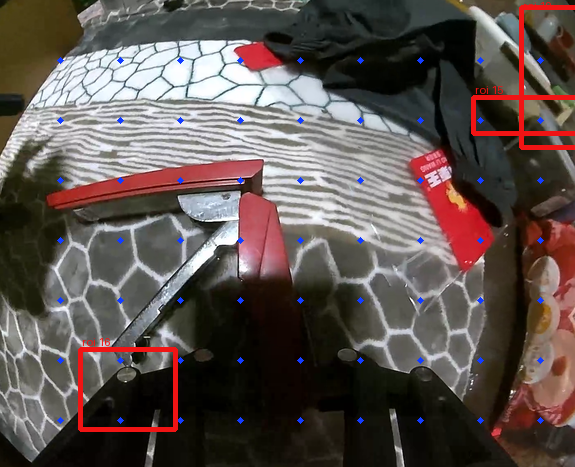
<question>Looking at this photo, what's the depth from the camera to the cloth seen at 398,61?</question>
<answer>Approximately 14.2 cm</answer>
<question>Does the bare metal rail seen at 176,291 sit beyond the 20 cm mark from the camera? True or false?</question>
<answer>False</answer>
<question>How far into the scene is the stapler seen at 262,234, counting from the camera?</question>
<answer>Approximately 10.8 cm</answer>
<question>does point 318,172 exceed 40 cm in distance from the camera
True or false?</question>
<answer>False</answer>
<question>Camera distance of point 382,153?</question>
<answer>Approximately 16.0 cm</answer>
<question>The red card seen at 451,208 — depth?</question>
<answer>Approximately 15.3 cm</answer>
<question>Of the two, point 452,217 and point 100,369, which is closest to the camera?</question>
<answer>Point 100,369</answer>
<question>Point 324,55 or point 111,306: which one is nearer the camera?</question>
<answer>Point 111,306</answer>
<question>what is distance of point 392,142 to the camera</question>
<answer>Approximately 16.5 cm</answer>
